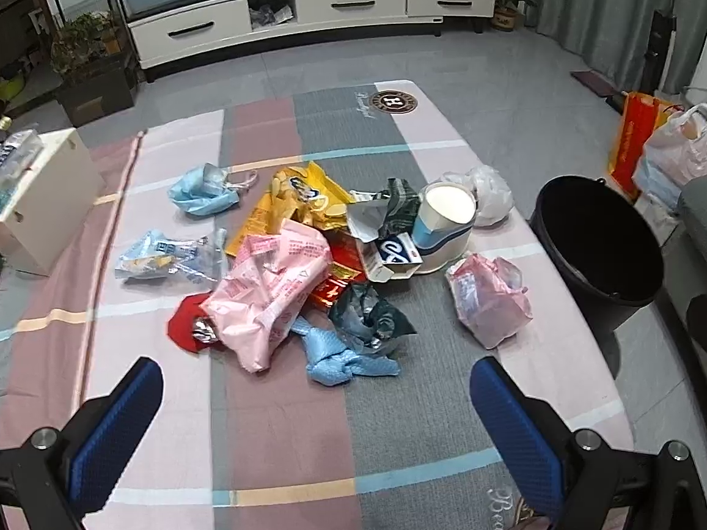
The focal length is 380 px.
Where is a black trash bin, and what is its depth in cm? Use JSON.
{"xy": [606, 255], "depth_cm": 49.4}
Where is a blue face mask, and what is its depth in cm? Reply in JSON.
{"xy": [206, 191], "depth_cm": 45.8}
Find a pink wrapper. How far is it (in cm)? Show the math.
Position in the image: (256, 301)
Endpoints: (228, 346), (305, 226)
Apparent span = sqrt((305 - 228)^2 + (346 - 226)^2) = 143 px
Real span ≈ 12.7 cm
Distance = focal length * real span / apparent span = 380 * 12.7 / 143 = 33.7 cm
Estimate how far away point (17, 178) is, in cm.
37.8
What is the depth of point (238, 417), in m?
0.314
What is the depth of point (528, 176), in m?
1.091
